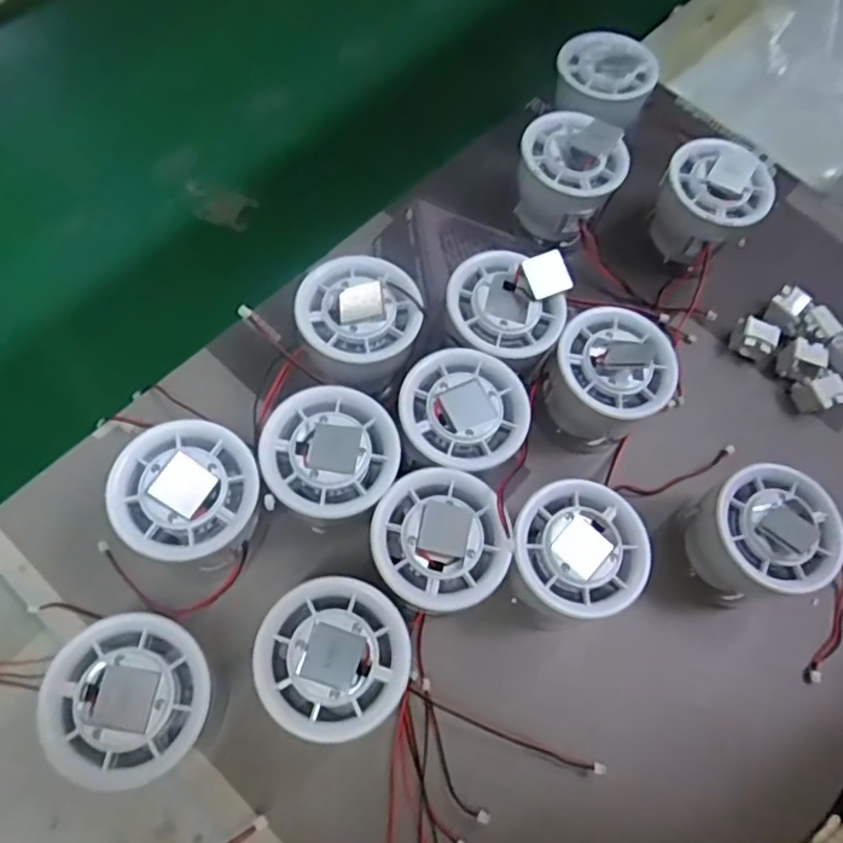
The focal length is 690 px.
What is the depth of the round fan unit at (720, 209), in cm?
39.3
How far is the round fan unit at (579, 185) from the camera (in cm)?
38.4
